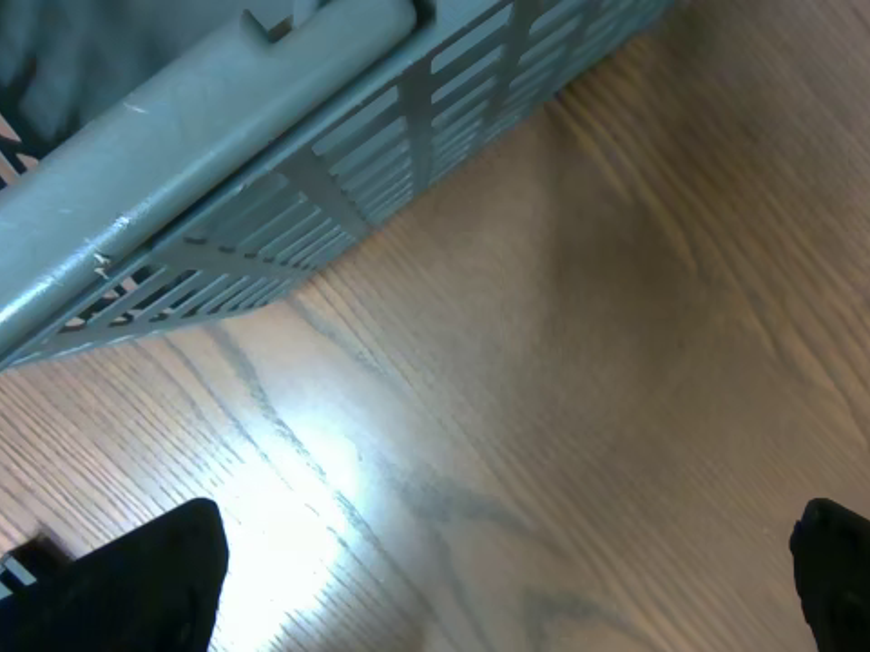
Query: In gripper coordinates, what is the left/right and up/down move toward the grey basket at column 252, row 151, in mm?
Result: 49 mm to the left and 53 mm up.
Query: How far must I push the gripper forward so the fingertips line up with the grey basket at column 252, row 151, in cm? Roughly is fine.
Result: 5 cm.
